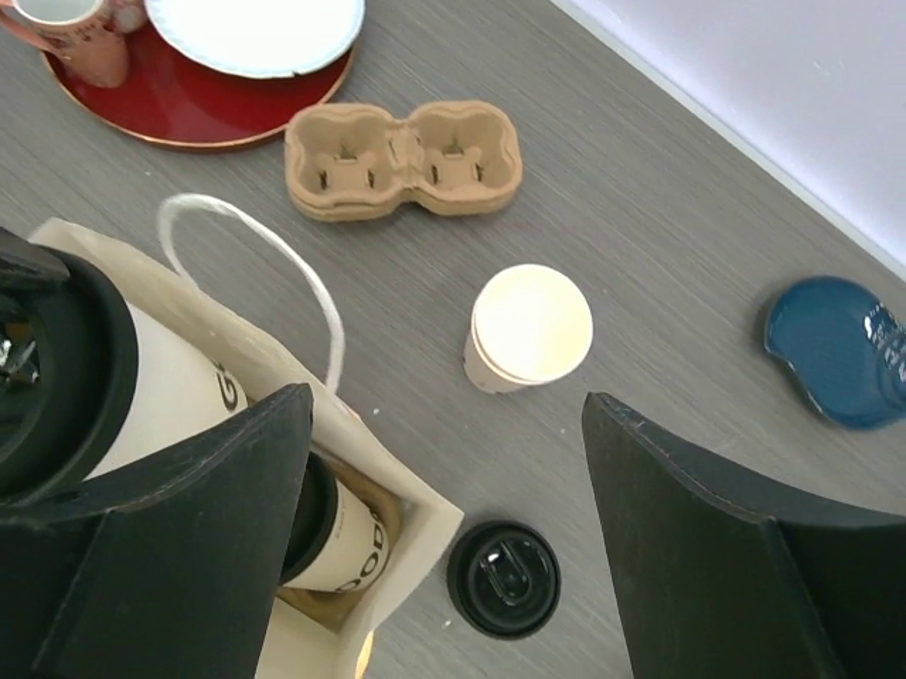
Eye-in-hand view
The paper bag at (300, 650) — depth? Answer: 13.2 inches
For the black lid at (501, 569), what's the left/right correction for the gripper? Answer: right by 1.5 inches
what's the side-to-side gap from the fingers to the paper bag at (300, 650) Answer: left by 3.6 inches
